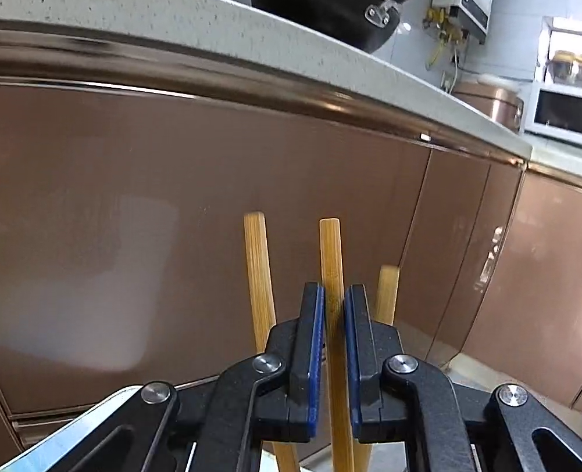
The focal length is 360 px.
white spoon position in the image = white spoon not found
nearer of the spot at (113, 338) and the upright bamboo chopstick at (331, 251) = the upright bamboo chopstick at (331, 251)
